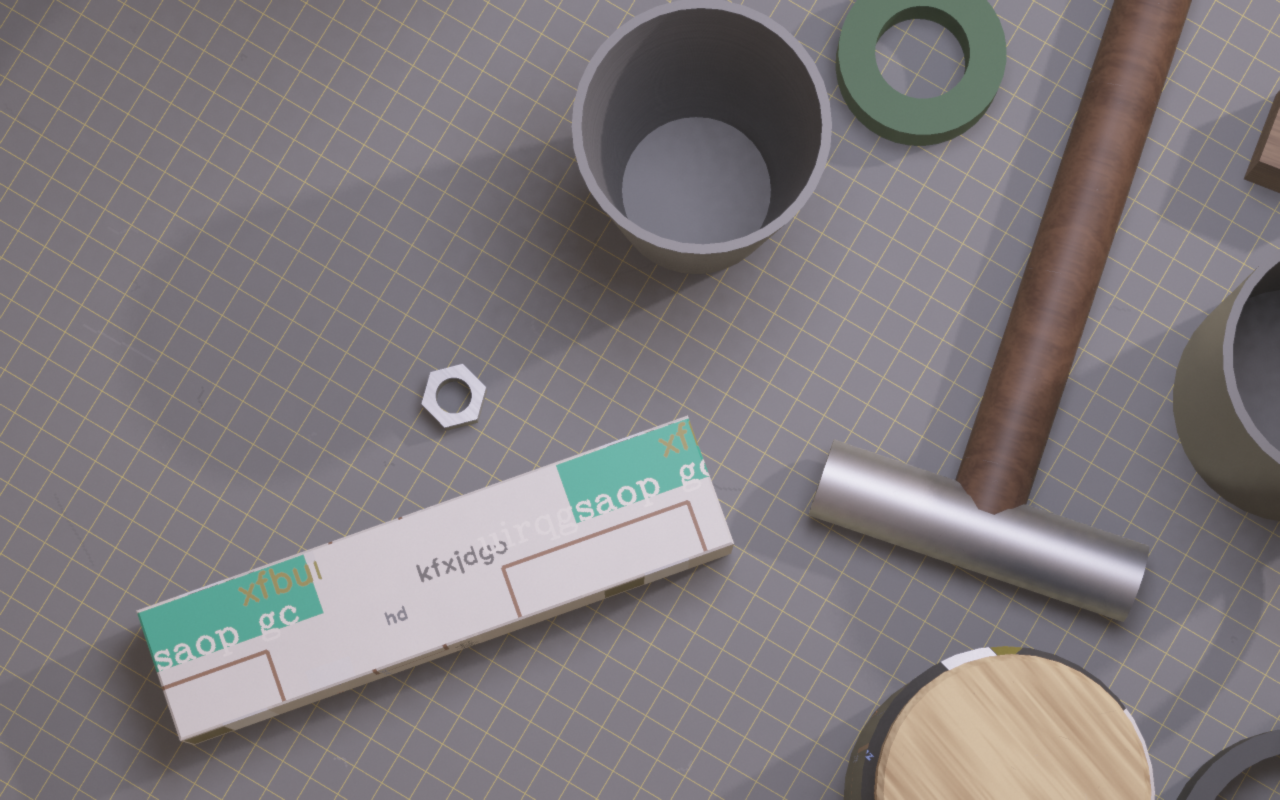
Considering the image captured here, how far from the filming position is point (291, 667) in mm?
1153

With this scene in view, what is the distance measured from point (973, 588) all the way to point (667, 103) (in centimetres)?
19.2

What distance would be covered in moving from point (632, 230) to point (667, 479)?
0.100m

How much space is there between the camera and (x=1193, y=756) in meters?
1.187

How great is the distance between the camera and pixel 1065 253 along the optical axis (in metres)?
1.184

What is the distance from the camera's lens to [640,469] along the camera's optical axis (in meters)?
1.161

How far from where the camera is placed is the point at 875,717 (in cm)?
113.8

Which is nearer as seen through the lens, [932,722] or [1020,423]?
[932,722]

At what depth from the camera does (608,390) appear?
1203 mm

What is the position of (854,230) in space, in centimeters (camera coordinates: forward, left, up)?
(121.0, -7.3, 5.8)

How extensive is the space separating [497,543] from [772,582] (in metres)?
0.099

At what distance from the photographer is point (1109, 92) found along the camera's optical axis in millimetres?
1192

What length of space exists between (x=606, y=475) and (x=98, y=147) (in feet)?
0.697

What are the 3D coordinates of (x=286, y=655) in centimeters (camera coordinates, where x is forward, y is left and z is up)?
(115.3, 11.4, -8.3)

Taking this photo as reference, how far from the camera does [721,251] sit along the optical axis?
3.604 feet

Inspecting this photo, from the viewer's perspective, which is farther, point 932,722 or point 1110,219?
point 1110,219
